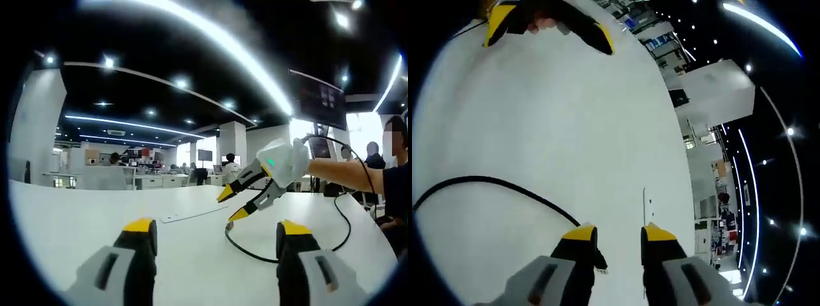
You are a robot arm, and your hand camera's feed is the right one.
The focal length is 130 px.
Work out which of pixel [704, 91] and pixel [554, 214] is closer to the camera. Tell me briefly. Checking pixel [704, 91] against pixel [554, 214], the one with less depth is pixel [554, 214].
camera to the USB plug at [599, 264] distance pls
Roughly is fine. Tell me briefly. From the lens, the USB plug at [599, 264] is about 15 cm away.
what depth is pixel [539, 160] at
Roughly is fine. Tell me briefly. From where the picture was taken, pixel [539, 160] is about 14 cm away.
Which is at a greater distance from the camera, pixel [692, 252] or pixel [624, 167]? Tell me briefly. When pixel [692, 252] and pixel [624, 167] are compared by camera distance, the farther is pixel [692, 252].
